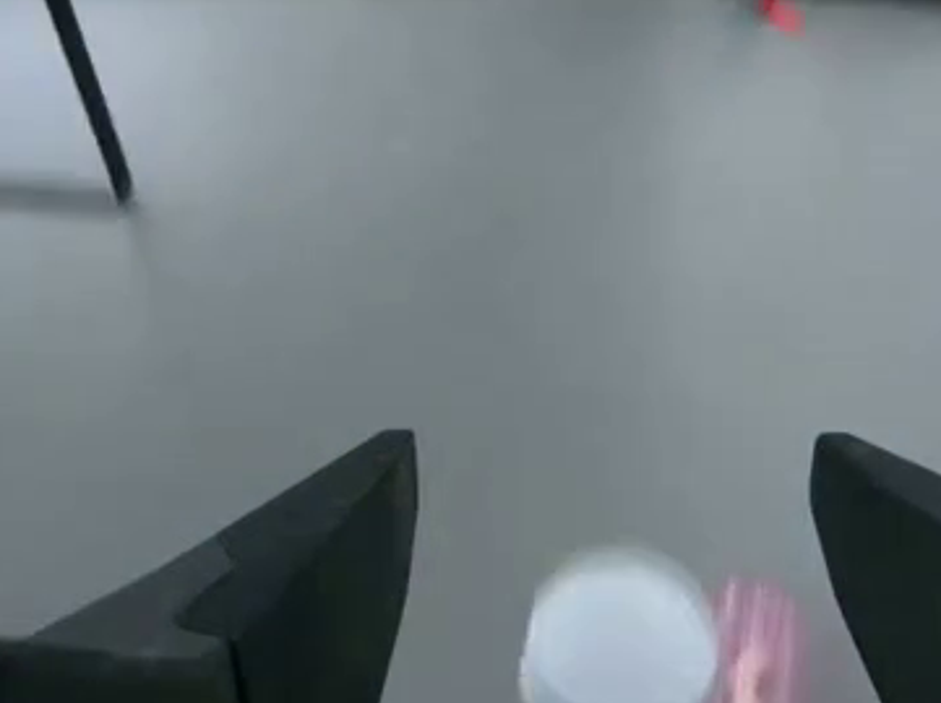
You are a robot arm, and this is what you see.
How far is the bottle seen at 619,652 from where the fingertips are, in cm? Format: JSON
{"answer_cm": 2.6}
